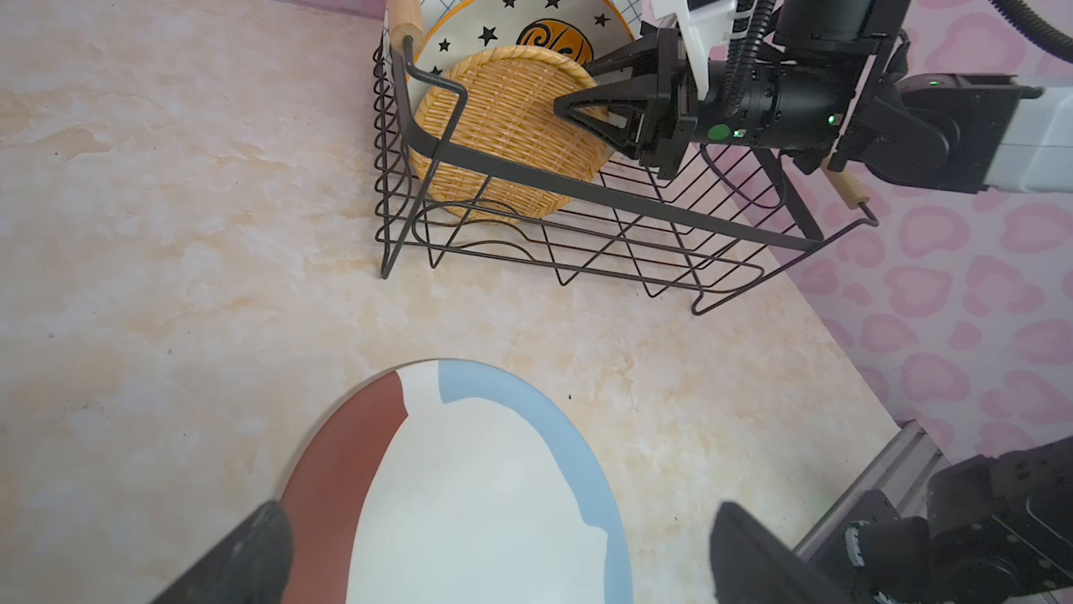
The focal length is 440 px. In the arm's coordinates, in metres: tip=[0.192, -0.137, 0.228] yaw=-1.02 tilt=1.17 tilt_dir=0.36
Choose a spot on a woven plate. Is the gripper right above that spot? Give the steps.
Woven plate: pixel (515, 79)
Going straight down, the gripper lands at: (328, 603)
Offset right in the picture ≈ 0.055 m
Offset up in the picture ≈ 0.322 m
Picture right, in the arm's axes = (cos(yaw), sin(yaw)) = (cos(-1.02), sin(-1.02)) = (0.523, -0.852)
Picture up, in the arm's axes = (-sin(yaw), cos(yaw)) = (0.852, 0.523)
Move = offset right × picture right + offset up × picture up = 0.055 × (0.523, -0.852) + 0.322 × (0.852, 0.523) = (0.303, 0.122) m
Goal = tip + move = (0.192, -0.137) + (0.303, 0.122) = (0.495, -0.015) m
Distance to move = √(0.303² + 0.122²) = 0.327 m
Lined up (within 0.02 m)? 0.327 ≥ 0.02, so no
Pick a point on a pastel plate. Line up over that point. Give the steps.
Pastel plate: pixel (462, 562)
Going straight down, the gripper lands at: (328, 603)
Offset right in the picture ≈ 0.081 m
Offset up in the picture ≈ 0.023 m
Picture right, in the arm's axes = (cos(yaw), sin(yaw)) = (cos(-1.02), sin(-1.02)) = (0.523, -0.852)
Picture up, in the arm's axes = (-sin(yaw), cos(yaw)) = (0.852, 0.523)
Move = offset right × picture right + offset up × picture up = 0.081 × (0.523, -0.852) + 0.023 × (0.852, 0.523) = (0.062, -0.057) m
Goal = tip + move = (0.192, -0.137) + (0.062, -0.057) = (0.254, -0.194) m
Distance to move = √(0.062² + (-0.057)²) = 0.084 m
Already lined up (within 0.02 m)? 0.084 ≥ 0.02, so no
